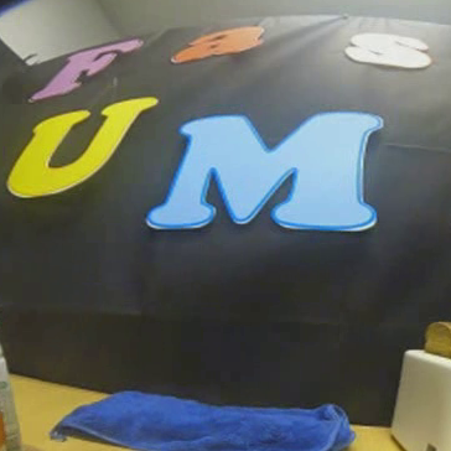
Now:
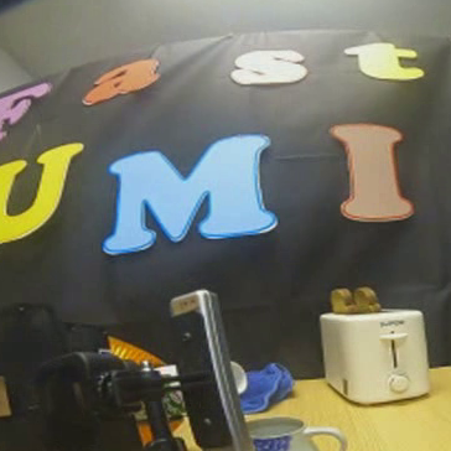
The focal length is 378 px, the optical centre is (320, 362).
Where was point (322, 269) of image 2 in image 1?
[417, 290]
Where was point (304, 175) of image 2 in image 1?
[417, 169]
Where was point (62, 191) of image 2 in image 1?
[118, 146]
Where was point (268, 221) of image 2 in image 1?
[365, 217]
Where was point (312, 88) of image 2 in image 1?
[437, 78]
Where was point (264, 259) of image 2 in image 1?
[347, 265]
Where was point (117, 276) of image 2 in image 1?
[156, 257]
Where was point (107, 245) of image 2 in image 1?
[152, 217]
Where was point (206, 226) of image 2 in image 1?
[282, 211]
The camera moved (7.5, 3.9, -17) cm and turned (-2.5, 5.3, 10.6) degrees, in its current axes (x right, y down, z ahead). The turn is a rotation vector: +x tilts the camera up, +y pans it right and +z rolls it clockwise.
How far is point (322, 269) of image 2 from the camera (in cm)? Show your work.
In image 1: (417, 290)
Lens distortion: too large to triangulate
Estimated depth ~ 74.4 cm
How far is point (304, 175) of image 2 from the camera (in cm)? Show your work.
In image 1: (417, 169)
Lens distortion: too large to triangulate
Estimated depth ~ 69.8 cm
